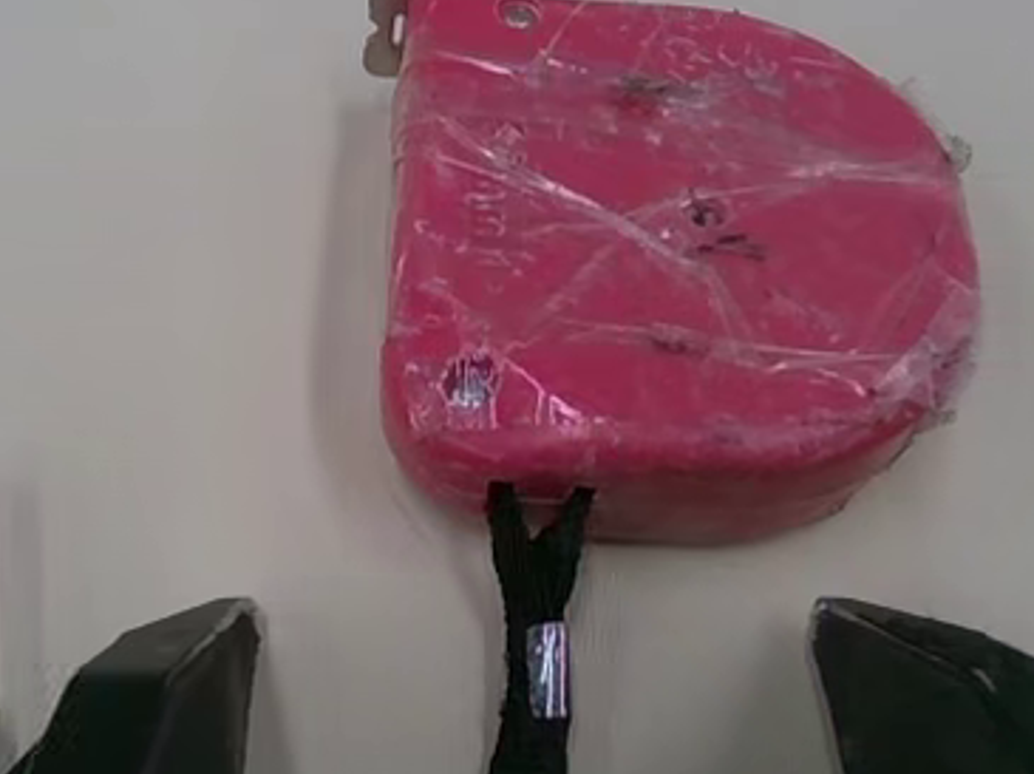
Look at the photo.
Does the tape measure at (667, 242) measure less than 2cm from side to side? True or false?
false
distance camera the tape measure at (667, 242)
0.104m
